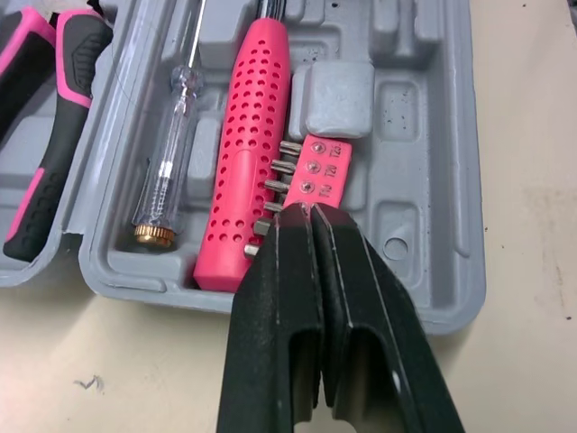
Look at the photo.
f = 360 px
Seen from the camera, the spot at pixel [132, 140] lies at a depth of 121 millimetres.
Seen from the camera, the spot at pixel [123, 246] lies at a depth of 111 millimetres.
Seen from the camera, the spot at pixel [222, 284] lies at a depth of 104 millimetres.
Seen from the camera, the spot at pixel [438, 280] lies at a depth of 102 millimetres.
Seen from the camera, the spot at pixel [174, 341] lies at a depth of 115 millimetres.
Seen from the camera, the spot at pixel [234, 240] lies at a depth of 108 millimetres.
